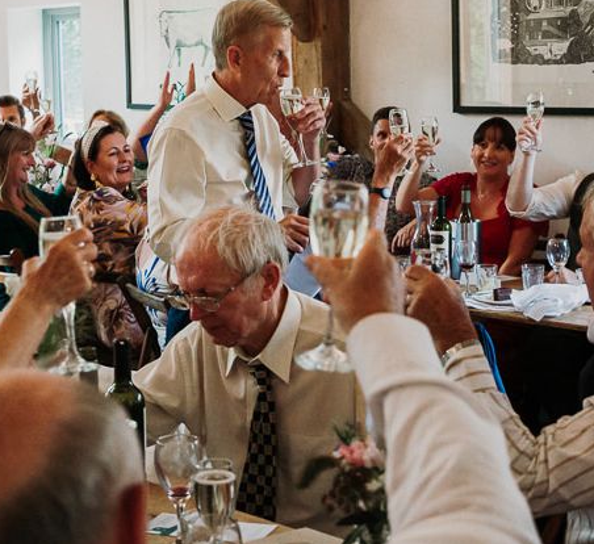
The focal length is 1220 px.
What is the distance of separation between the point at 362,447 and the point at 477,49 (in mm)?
5284

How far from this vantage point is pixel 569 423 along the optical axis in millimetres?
2045

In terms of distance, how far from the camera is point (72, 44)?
9472 millimetres

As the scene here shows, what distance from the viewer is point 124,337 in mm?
4647

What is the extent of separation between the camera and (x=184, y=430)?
2.17 metres

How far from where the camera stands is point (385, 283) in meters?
1.33

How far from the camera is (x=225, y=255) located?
2595 millimetres

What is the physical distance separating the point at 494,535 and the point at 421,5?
613cm

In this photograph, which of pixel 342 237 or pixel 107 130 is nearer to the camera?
pixel 342 237

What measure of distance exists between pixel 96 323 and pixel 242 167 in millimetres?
1000

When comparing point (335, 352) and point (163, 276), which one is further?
point (163, 276)

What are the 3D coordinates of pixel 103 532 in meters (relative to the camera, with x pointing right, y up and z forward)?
(-0.16, -0.22, 1.05)

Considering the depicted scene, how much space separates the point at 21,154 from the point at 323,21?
89.4 inches

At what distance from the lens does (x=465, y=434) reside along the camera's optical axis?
3.75 feet

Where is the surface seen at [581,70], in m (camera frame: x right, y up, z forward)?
(1.47, 1.04, 6.21)

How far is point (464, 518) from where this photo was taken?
1.10 metres

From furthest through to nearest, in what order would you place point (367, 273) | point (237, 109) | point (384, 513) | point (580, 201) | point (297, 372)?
point (580, 201)
point (237, 109)
point (297, 372)
point (384, 513)
point (367, 273)

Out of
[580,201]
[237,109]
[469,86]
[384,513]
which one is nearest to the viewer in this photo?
[384,513]

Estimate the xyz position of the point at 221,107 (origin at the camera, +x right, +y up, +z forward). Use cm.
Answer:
(-25, 55, 408)

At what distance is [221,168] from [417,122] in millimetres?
3150

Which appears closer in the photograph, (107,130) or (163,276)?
(163,276)

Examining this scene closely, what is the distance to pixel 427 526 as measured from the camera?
43.4 inches

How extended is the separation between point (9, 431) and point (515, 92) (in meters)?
5.78
